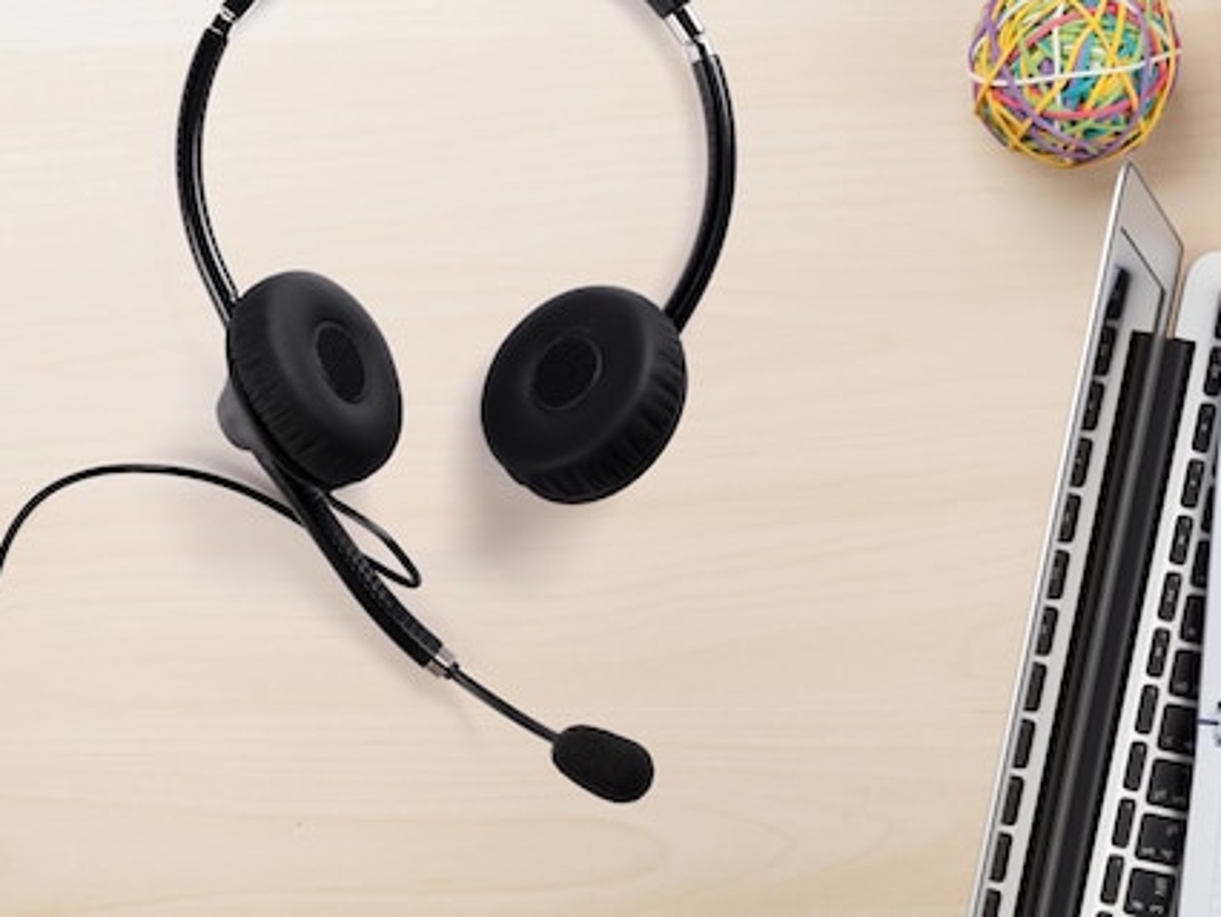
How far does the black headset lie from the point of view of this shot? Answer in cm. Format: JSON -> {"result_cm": 80.3}
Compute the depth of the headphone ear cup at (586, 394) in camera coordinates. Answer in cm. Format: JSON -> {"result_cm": 78.8}
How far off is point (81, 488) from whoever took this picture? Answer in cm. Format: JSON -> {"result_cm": 84.2}
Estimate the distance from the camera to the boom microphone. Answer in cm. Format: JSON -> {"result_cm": 81.4}
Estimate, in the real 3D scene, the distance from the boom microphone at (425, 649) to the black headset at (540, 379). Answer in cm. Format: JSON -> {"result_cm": 9.9}
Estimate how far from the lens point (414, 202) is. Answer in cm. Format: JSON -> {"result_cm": 83.8}
